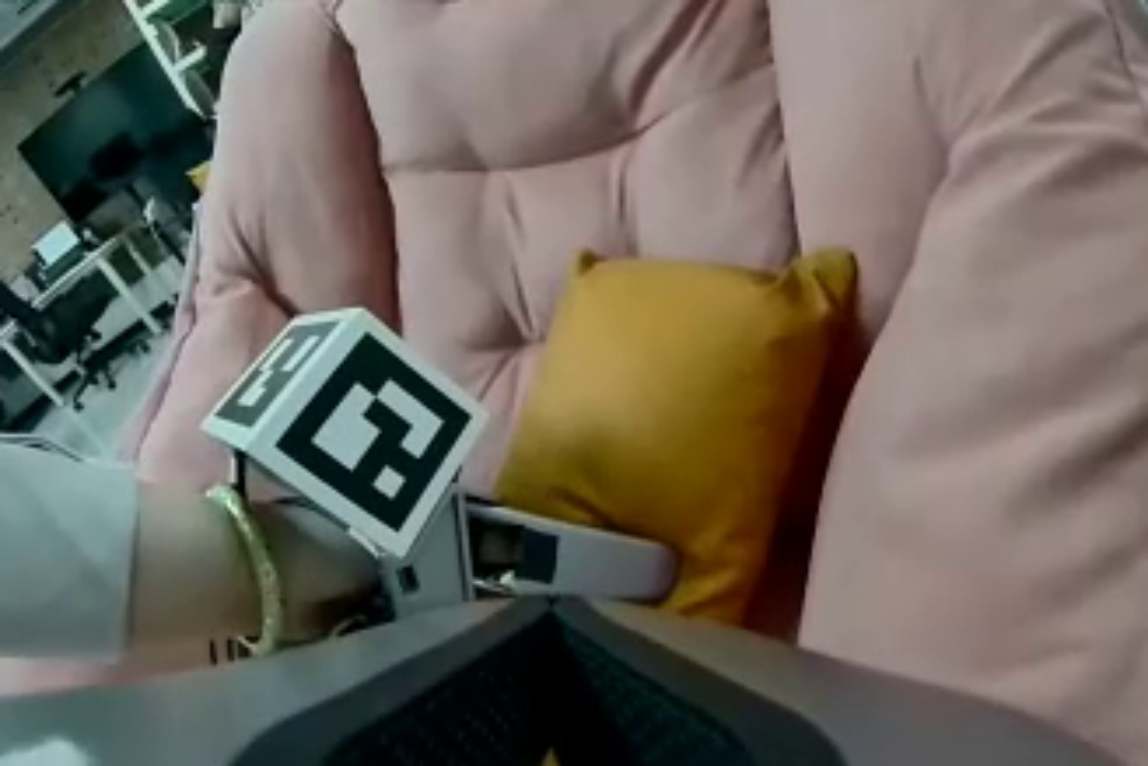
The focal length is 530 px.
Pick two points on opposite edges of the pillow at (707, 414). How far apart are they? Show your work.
Physical size ≈ 14.0 cm
Edge pixels: (541, 357), (799, 446)
Apparent size = √((799 − 541)² + (446 − 357)²) = 273 px
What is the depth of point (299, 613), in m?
0.151
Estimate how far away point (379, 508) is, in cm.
16.3
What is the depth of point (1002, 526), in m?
0.116
